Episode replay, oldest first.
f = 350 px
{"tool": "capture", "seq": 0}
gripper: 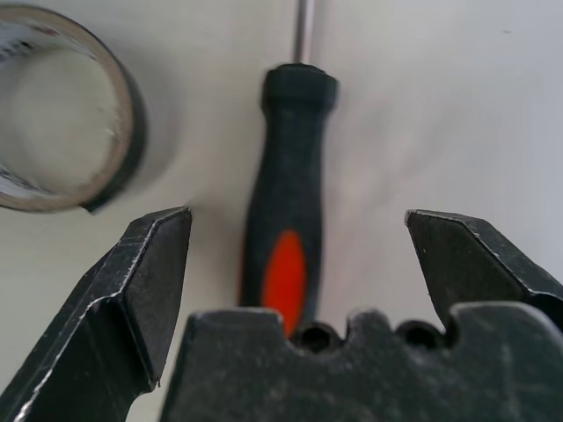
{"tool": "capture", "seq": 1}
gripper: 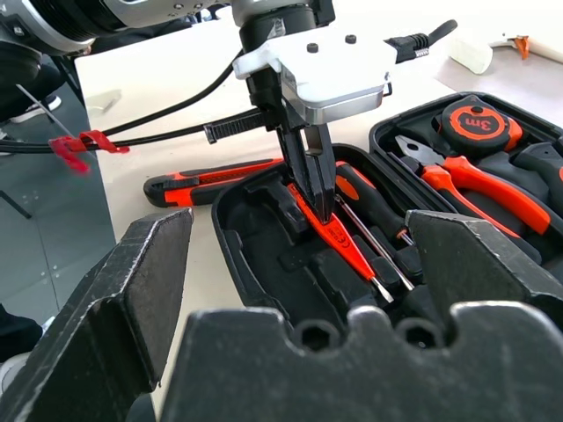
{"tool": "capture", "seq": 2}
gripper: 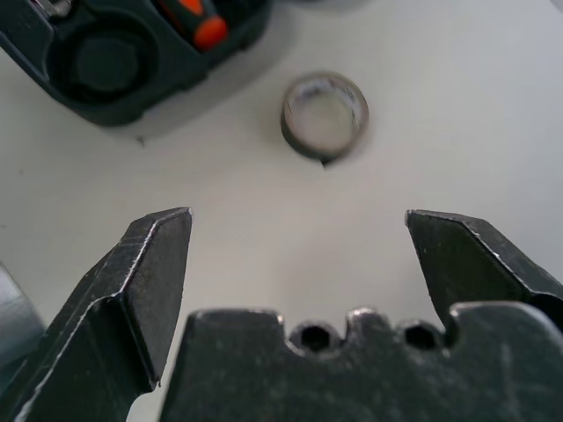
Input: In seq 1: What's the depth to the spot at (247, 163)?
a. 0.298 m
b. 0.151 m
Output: a. 0.298 m
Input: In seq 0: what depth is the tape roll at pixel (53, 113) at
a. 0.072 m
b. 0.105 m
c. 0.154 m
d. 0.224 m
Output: b. 0.105 m
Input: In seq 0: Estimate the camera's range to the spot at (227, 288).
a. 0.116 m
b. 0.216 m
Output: a. 0.116 m
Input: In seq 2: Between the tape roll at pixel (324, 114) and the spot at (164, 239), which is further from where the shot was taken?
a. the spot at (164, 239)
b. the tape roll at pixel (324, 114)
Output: b. the tape roll at pixel (324, 114)
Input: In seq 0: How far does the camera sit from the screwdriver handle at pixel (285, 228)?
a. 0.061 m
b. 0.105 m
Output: b. 0.105 m
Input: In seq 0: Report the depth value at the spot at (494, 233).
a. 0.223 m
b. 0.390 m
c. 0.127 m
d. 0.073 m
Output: d. 0.073 m
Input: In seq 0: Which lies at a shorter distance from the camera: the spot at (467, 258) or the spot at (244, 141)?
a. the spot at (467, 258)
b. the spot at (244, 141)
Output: a. the spot at (467, 258)
